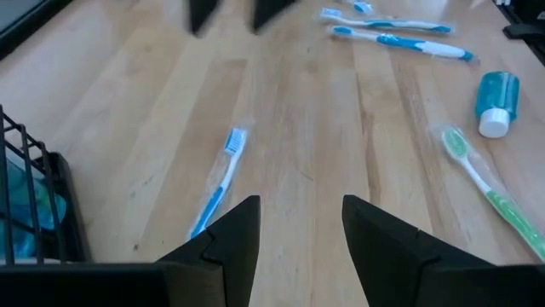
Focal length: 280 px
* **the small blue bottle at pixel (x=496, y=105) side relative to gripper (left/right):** right
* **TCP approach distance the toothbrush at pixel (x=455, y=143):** 14.5 centimetres
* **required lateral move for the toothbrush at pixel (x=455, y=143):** right
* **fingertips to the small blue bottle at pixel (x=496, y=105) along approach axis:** 17.6 centimetres
